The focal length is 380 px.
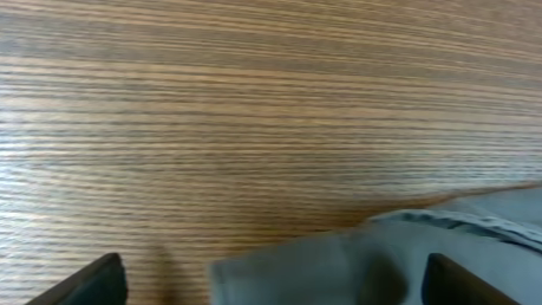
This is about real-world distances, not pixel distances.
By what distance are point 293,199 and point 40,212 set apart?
0.268 ft

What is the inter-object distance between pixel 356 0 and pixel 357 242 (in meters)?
0.101

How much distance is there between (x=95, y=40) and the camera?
131 millimetres

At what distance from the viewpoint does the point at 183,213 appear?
0.425 feet

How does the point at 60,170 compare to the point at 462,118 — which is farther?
the point at 462,118

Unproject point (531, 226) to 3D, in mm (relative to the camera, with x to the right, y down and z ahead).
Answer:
(110, 31, 160)

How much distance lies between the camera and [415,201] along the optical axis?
153 mm

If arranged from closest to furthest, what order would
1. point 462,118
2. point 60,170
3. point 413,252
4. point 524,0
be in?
1. point 60,170
2. point 413,252
3. point 462,118
4. point 524,0

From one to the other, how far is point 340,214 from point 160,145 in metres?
0.070

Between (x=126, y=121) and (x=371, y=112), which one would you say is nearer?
(x=126, y=121)

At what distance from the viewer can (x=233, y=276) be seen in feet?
0.422

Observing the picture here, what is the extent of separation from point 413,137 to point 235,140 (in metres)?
0.075

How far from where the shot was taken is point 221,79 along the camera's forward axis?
0.460 ft

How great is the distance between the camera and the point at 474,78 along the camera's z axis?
172 millimetres

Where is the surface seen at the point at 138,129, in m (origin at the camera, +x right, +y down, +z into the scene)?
(-0.045, -0.008, 0.130)

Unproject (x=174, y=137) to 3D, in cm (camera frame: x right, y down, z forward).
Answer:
(-3.3, -0.5, 13.3)

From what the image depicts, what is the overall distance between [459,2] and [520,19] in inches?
1.43

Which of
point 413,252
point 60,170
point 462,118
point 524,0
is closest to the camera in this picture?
point 60,170

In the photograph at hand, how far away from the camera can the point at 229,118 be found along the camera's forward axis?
13.9 cm

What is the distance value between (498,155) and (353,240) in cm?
8.4

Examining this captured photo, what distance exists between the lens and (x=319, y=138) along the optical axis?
0.147m

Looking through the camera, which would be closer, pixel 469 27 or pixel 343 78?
pixel 343 78

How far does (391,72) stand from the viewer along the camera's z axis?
0.161m
